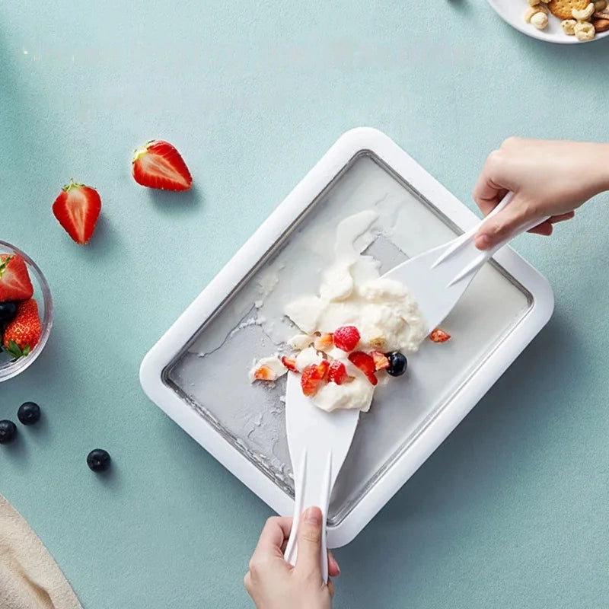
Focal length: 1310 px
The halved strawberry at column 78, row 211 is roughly 3.4 cm across.
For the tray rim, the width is 18.9 cm.
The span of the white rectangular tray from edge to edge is 19.3 cm.
